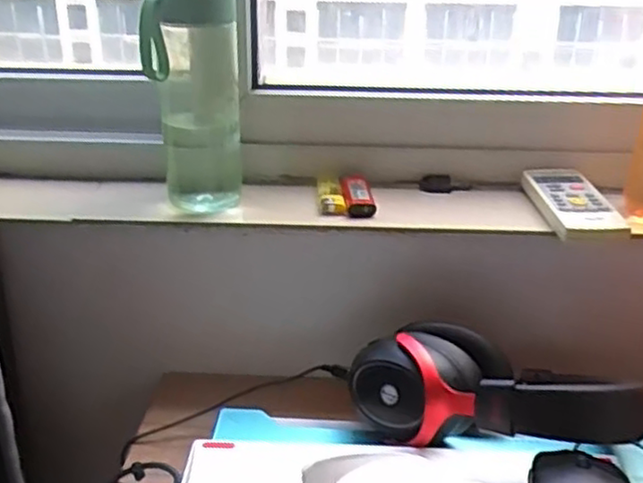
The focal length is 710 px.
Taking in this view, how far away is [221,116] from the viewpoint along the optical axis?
0.636 m

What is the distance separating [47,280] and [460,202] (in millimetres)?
389

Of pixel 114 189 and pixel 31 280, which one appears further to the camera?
pixel 114 189

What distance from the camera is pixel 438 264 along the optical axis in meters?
0.704

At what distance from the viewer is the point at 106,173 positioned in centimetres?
72.7

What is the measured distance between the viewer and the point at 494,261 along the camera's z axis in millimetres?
707

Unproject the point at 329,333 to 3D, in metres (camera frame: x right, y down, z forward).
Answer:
(0.008, 0.092, 0.710)

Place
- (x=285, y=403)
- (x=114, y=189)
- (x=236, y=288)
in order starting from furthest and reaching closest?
(x=114, y=189)
(x=236, y=288)
(x=285, y=403)

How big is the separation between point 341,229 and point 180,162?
0.158 m

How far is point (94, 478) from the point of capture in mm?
684

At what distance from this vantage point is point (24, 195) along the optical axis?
2.163 ft

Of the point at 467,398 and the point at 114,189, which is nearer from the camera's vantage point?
the point at 467,398

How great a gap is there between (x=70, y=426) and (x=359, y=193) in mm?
361

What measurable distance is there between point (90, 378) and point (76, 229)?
15.1cm

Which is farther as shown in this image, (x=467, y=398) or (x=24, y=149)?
(x=24, y=149)

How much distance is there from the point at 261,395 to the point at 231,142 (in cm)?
22.6

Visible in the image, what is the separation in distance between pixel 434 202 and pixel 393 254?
6.3cm

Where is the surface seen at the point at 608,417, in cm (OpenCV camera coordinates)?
(20.1, 12.3, 49.9)

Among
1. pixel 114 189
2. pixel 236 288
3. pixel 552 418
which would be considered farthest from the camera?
pixel 114 189

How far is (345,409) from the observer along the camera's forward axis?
23.64 inches

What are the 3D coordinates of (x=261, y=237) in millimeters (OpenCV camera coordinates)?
(-54, -3, 633)

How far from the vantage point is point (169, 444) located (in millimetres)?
591

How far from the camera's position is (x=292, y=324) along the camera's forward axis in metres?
0.690
